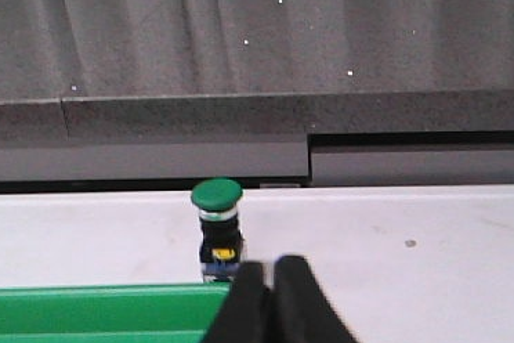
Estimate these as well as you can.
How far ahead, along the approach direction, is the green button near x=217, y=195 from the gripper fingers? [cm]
34 cm.

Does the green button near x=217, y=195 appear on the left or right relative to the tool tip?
Left.

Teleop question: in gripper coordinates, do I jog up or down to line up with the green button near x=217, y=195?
Down.

